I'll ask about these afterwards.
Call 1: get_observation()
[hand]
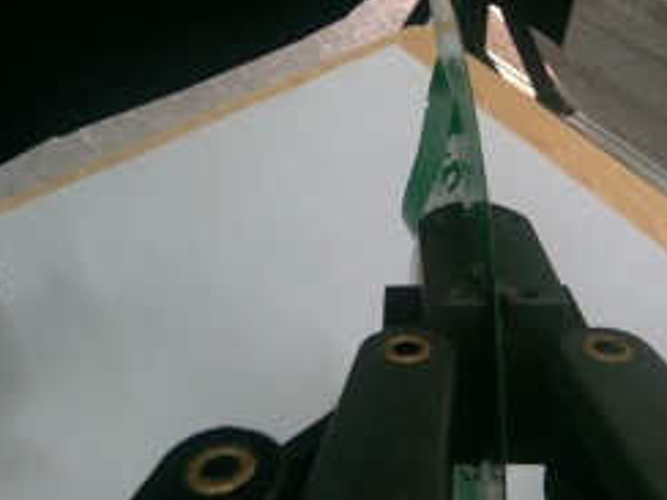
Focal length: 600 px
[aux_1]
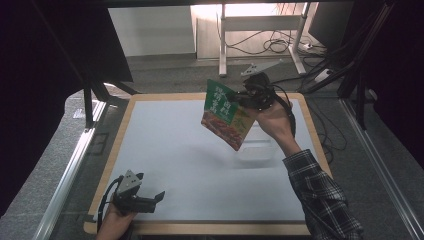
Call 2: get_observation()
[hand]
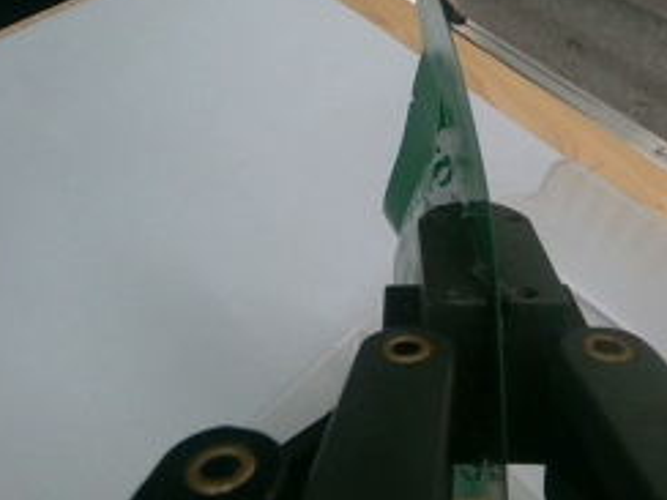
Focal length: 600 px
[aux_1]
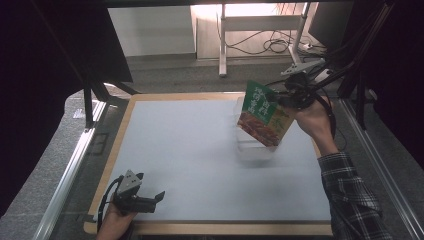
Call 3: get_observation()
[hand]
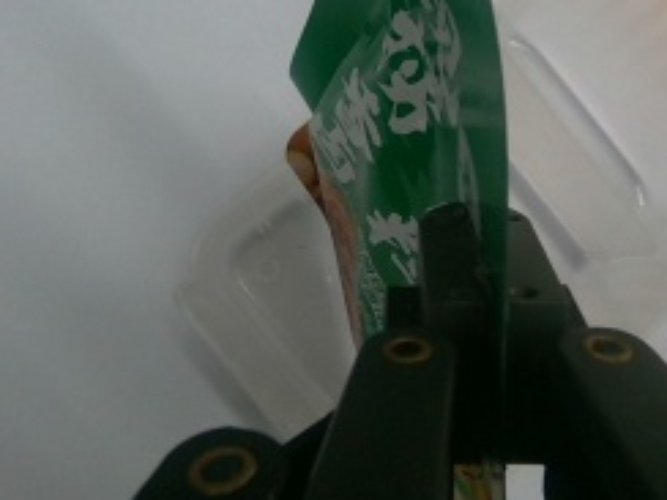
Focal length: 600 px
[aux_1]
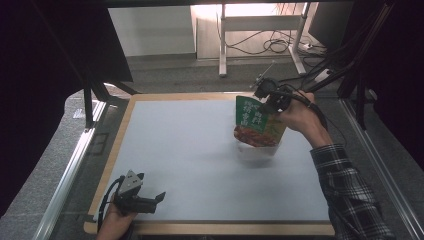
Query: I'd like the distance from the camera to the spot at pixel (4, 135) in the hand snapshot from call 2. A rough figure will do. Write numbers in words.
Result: Nineteen inches.
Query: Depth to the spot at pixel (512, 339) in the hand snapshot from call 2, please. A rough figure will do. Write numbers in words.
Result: Three inches.
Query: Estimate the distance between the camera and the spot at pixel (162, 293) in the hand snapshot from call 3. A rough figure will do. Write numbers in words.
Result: Twelve inches.
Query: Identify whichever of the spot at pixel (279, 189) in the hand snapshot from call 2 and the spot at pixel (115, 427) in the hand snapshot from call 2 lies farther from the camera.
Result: The spot at pixel (279, 189) in the hand snapshot from call 2.
